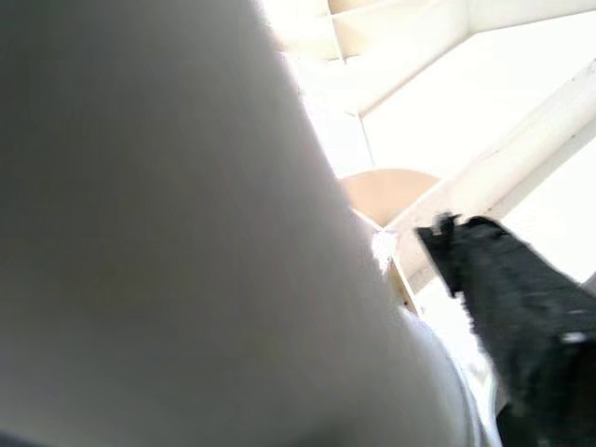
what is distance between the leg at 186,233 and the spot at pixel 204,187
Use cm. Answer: Roughly 0.9 cm.
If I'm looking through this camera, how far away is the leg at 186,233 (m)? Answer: Roughly 0.069 m.
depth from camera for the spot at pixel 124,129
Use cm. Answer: Roughly 6.7 cm.
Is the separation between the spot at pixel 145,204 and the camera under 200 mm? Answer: Yes.
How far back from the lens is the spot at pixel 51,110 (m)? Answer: Roughly 0.066 m.
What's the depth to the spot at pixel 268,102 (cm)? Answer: Roughly 7.9 cm.
